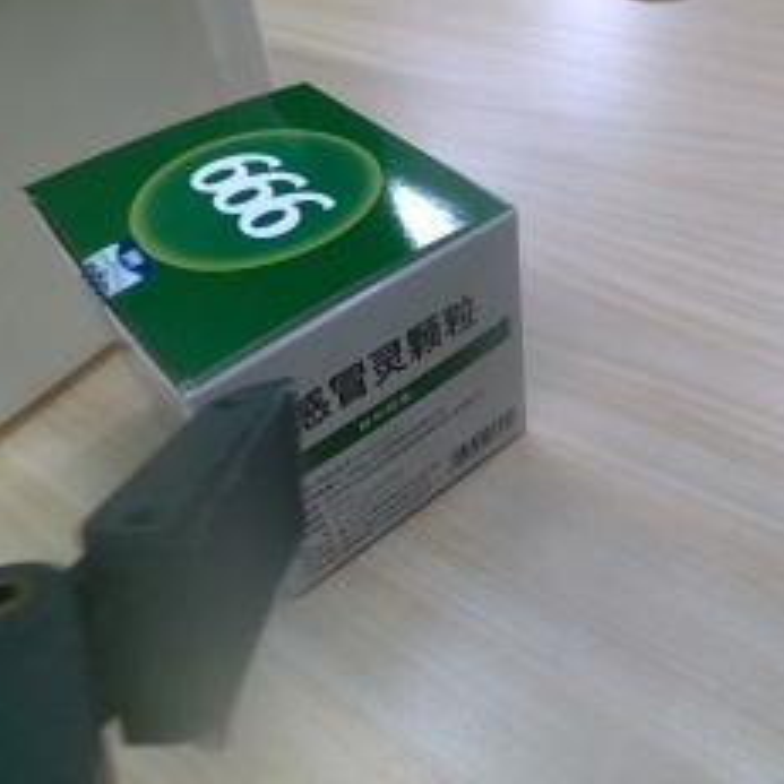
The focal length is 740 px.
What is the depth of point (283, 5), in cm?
42.1
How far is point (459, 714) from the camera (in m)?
0.154
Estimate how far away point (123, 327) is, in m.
0.133
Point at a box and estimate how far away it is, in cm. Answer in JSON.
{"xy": [290, 252], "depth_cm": 14.3}
